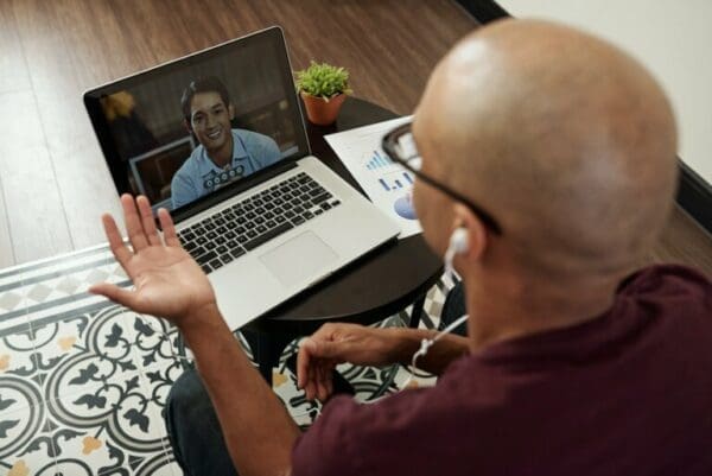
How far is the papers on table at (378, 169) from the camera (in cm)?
129.2
